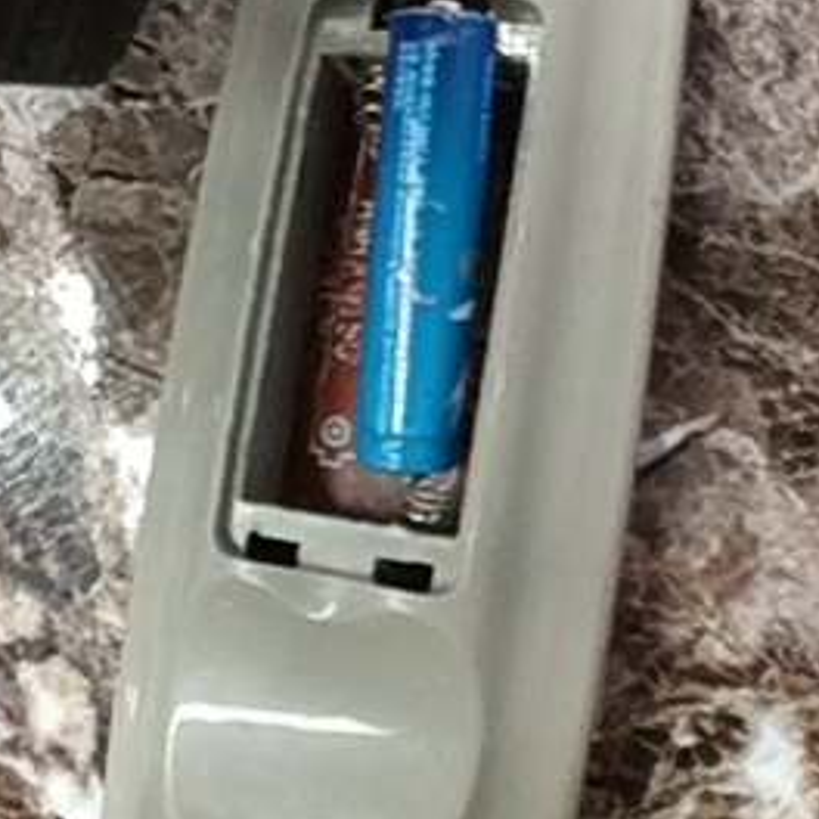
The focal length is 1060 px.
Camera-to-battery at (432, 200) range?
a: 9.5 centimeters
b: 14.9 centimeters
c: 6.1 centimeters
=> a
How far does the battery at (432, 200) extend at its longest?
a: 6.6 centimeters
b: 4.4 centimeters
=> b
